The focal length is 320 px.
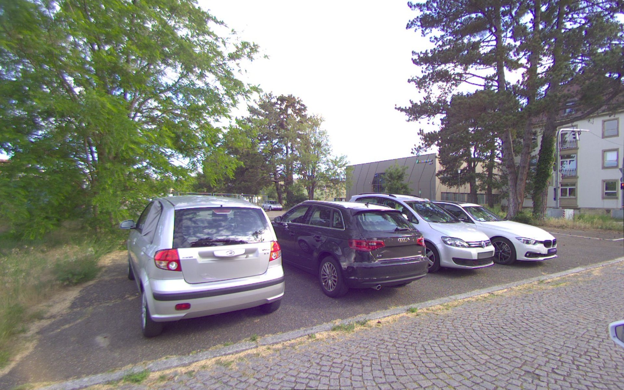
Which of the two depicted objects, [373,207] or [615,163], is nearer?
[373,207]

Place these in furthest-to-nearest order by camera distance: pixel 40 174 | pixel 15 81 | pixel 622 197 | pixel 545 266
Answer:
pixel 622 197 > pixel 545 266 > pixel 15 81 > pixel 40 174

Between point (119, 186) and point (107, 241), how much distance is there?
1.30 m

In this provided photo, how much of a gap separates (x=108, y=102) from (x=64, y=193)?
10.6ft

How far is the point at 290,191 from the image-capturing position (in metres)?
48.3

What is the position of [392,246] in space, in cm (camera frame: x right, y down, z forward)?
(118, 70, 481)

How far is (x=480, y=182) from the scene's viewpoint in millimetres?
40824

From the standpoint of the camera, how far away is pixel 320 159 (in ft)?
154

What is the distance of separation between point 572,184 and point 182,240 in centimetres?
5053

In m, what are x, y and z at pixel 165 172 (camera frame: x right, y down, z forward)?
(-3.24, -0.52, 6.99)

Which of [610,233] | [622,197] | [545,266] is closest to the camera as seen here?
[545,266]

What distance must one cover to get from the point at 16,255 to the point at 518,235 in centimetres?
1070

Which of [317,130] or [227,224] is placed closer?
[227,224]

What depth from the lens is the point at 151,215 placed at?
12.6ft

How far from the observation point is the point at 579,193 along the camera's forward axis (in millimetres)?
40056

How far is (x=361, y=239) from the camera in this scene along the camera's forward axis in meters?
4.59

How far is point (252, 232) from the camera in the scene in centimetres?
414

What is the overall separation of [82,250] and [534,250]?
32.2 feet

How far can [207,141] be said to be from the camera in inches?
325

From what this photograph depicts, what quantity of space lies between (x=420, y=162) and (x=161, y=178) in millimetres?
60300

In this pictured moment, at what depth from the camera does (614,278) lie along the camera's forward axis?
6.42m

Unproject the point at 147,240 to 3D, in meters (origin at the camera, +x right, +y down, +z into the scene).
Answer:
(-1.88, 0.47, 3.60)

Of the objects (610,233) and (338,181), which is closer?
(610,233)
